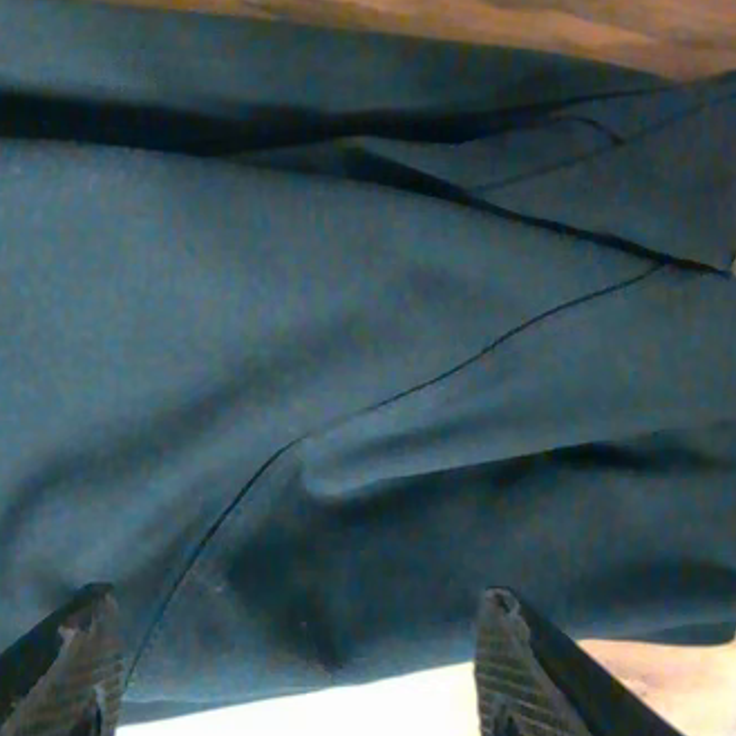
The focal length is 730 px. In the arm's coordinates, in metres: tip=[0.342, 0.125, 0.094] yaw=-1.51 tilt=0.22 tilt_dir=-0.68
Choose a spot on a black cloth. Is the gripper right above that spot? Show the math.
Black cloth: pixel (229, 314)
Where the gripper would land: (249, 426)
Offset right in the image ≈ -0.004 m
Offset up in the image ≈ 0.028 m
Image right, in the arm's axes = (cos(yaw), sin(yaw)) = (cos(-1.51), sin(-1.51)) = (0.061, -0.998)
Image up, in the arm's axes = (-sin(yaw), cos(yaw)) = (0.998, 0.061)
Move = offset right × image right + offset up × image up = -0.004 × (0.061, -0.998) + 0.028 × (0.998, 0.061) = (0.028, 0.006) m
Target = tip + move = (0.342, 0.125) + (0.028, 0.006) = (0.370, 0.131) m
Length of the move = √(0.028² + 0.006²) = 0.029 m
Lined up (within 0.02 m)? 0.029 ≥ 0.02, so no
